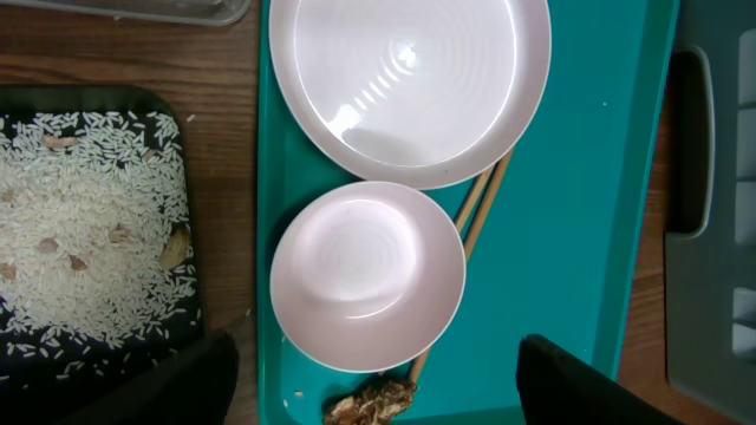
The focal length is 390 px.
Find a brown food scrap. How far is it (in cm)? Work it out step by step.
Position in the image: (174, 254)
Edge pixels: (166, 270), (186, 231)
Size in the image = √((186 − 166)² + (270 − 231)²) = 44 px
Real size ≈ 2.8 cm
Distance = focal length × real size / size in the image = 390 × 2.8 / 44 = 24.8 cm
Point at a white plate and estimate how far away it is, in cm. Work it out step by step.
Position in the image: (414, 76)
Edge pixels: (284, 94), (541, 94)
Size in the image = 541 − 284 = 257 px
Real size ≈ 17.3 cm
Distance = focal length × real size / size in the image = 390 × 17.3 / 257 = 26.3 cm
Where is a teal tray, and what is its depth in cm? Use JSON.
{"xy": [552, 261], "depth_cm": 31.5}
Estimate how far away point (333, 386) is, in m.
0.287
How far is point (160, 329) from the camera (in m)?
0.250
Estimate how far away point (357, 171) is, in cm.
24.5
